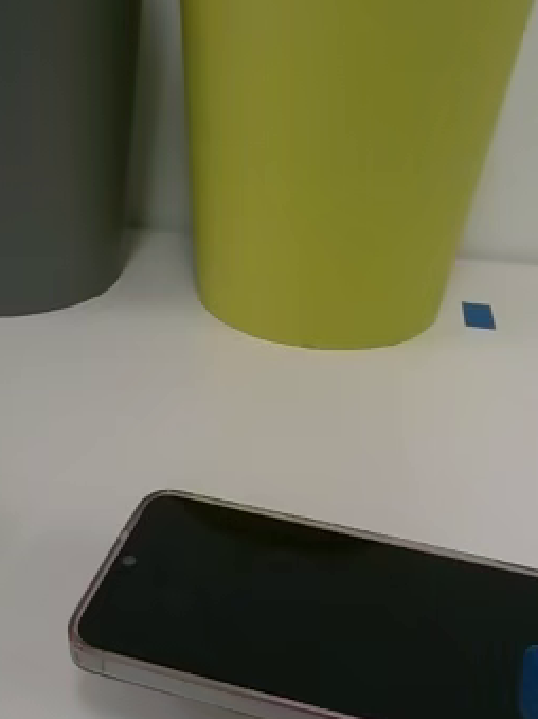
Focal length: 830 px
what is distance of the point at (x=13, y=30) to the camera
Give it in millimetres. Approximately 421 millimeters.
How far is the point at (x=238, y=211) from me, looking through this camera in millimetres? Looks like 467 millimeters.
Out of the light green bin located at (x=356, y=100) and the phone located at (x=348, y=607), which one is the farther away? Farther: the light green bin
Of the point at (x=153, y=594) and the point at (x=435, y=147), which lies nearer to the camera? The point at (x=153, y=594) is closer.
